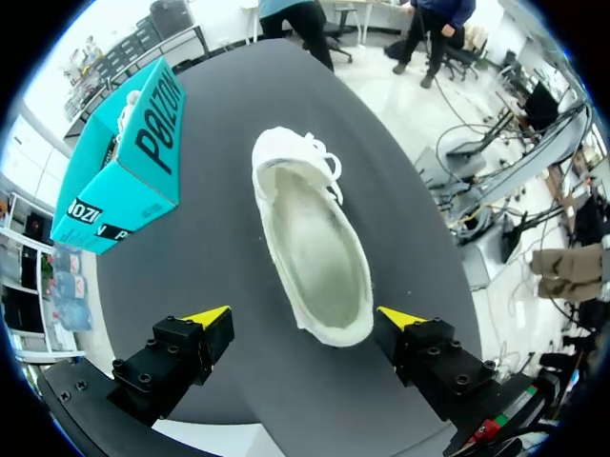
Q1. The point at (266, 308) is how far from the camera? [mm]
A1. Looks like 249 millimeters.

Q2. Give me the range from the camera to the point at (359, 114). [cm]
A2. 33 centimeters or so.

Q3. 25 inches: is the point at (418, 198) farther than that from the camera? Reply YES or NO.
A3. NO

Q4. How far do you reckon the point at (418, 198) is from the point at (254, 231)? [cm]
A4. Approximately 26 centimeters.

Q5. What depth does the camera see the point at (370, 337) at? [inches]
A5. 9 inches.

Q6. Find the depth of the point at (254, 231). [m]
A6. About 0.28 meters.

